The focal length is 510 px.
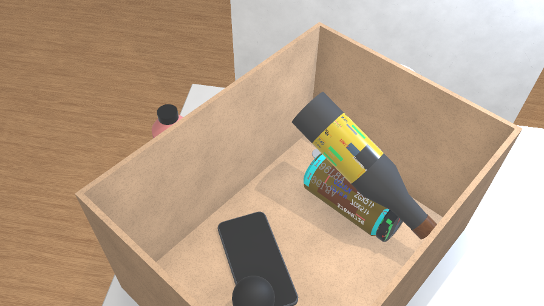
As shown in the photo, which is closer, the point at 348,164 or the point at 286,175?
the point at 348,164

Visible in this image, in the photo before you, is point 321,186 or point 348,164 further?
point 321,186

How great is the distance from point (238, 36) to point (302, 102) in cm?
56.0

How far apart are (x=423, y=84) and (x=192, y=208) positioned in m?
0.351

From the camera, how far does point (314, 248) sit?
725 millimetres

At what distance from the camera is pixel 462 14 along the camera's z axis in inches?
44.62

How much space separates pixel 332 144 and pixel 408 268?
0.229 m

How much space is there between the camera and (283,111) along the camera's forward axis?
2.489ft

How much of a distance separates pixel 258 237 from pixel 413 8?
69.9 centimetres

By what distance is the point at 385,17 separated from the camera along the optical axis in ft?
3.853

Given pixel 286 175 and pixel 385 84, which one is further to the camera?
pixel 286 175

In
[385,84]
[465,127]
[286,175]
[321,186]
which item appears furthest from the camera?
[286,175]

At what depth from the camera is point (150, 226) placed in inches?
25.55

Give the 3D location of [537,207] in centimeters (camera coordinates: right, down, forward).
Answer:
(40.7, 8.4, 77.6)

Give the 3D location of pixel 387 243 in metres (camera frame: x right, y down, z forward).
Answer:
(0.166, 0.131, 0.730)

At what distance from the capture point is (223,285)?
687 millimetres

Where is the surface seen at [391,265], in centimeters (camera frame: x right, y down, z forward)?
(16.7, 15.8, 70.8)

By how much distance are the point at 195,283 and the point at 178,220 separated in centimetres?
8.8

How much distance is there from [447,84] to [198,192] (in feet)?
2.765

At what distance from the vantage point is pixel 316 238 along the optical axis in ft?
2.409

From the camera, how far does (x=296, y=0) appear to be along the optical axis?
3.875ft

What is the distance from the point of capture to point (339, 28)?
47.99 inches

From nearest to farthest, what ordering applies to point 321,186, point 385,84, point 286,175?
1. point 385,84
2. point 321,186
3. point 286,175
